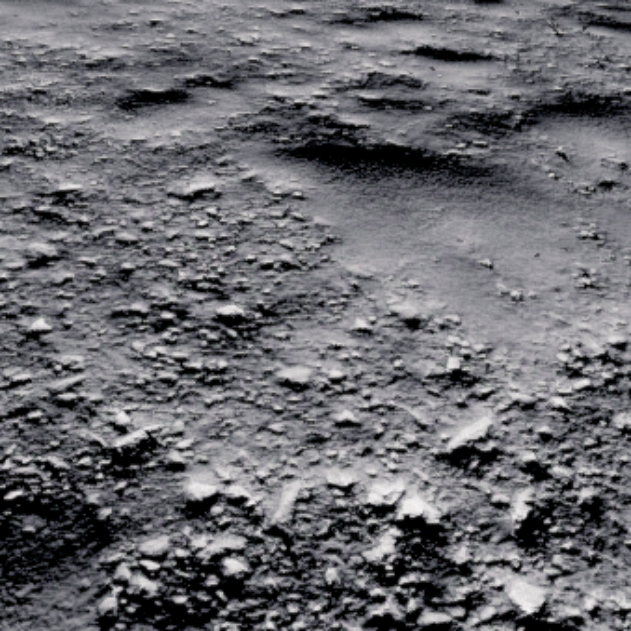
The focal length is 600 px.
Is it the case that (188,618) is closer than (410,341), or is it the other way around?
(188,618)

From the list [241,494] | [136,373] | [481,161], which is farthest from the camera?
[481,161]

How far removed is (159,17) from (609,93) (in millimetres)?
3439

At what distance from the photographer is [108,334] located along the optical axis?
195cm

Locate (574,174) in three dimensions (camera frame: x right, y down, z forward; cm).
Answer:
(134, -74, 305)

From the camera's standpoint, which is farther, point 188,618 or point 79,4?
point 79,4

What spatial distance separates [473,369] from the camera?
1967 mm

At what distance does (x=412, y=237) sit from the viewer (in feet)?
8.21

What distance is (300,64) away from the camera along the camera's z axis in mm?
3971

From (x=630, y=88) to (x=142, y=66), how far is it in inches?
134

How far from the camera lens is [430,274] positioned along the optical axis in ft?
7.62

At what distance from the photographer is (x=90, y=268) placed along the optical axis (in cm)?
218

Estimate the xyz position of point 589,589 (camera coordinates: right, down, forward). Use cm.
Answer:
(63, 62, 148)

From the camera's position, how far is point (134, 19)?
4446 millimetres

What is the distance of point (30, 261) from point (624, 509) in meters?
2.07

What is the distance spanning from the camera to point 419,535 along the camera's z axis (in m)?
1.54

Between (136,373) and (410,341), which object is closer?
(136,373)

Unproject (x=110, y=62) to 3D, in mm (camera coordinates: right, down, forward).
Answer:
(-1352, -1676, 3732)

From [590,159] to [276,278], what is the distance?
2.04 m

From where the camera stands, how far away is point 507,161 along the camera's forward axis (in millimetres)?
3101

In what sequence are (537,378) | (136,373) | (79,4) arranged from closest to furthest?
(136,373) < (537,378) < (79,4)

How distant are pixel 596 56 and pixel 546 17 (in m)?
1.15

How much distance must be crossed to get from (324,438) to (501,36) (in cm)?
446
